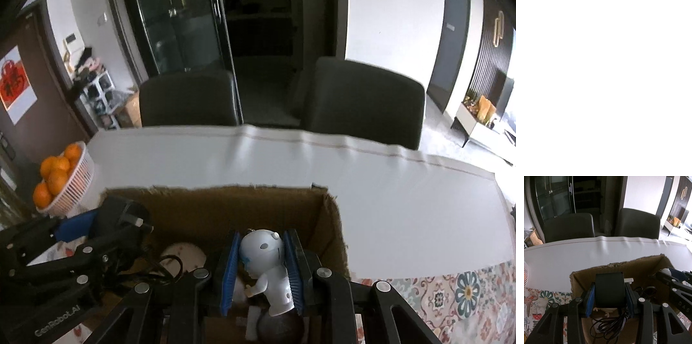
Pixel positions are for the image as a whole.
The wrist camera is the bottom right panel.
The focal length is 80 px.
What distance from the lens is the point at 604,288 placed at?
0.348 feet

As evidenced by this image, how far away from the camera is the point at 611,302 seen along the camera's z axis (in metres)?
0.094

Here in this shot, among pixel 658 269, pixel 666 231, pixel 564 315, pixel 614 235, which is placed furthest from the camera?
pixel 666 231

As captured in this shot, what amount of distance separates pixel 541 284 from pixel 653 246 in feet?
2.052

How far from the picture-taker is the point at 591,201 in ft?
7.532

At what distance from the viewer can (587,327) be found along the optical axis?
4.53 inches

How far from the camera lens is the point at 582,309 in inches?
2.59

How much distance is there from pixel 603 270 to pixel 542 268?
0.347 m

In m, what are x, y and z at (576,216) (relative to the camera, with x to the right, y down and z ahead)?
(-0.182, -0.254, 0.405)

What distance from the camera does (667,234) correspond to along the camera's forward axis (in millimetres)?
1990

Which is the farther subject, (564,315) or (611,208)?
(611,208)

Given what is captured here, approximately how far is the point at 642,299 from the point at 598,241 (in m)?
0.384

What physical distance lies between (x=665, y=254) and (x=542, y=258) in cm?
70.7

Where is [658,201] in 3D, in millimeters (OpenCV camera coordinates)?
(804, -964, 883)

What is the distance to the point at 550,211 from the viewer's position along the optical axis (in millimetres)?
959

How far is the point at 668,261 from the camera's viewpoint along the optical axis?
174 mm

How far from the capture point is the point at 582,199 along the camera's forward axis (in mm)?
2167

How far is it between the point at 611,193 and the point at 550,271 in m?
1.341

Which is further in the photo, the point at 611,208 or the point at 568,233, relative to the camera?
the point at 611,208

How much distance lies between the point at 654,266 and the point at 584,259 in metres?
0.277

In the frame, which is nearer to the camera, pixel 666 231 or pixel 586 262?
pixel 586 262

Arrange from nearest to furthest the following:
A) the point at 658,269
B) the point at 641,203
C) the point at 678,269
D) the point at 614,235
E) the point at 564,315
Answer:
the point at 564,315
the point at 658,269
the point at 678,269
the point at 614,235
the point at 641,203

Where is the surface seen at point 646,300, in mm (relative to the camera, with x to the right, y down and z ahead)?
(39, 41, 69)
